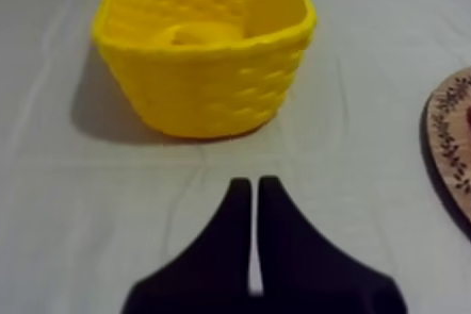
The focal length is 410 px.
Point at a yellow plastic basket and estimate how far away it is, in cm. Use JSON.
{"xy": [201, 31], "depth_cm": 50.8}
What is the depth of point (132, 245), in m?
0.304
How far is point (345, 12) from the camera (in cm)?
59.1
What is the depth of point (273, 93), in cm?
36.5
